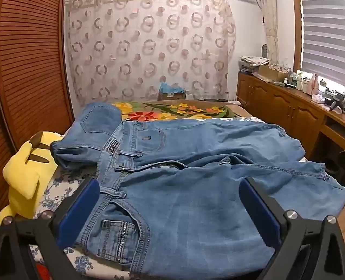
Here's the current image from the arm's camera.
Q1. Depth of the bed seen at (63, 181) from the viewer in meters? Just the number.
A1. 0.30

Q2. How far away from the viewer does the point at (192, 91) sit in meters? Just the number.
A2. 2.23

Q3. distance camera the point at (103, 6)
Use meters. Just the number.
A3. 1.46

